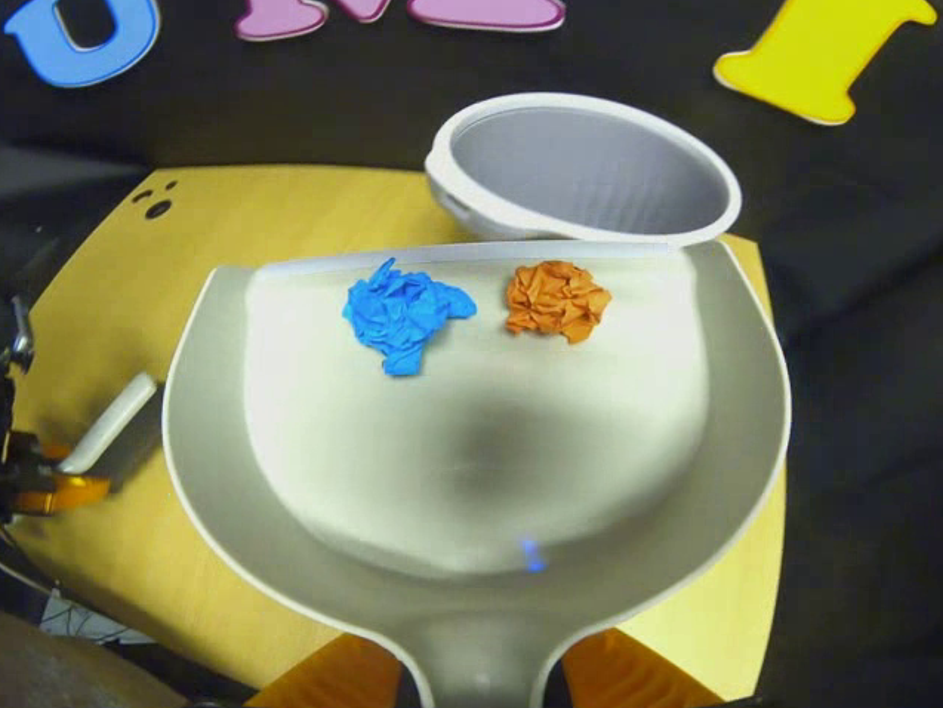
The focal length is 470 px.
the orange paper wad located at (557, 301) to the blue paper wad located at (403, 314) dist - 5.7 centimeters
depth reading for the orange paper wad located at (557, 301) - 17.0 centimeters
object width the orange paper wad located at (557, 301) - 3.9 centimeters
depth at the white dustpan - 16.2 centimeters
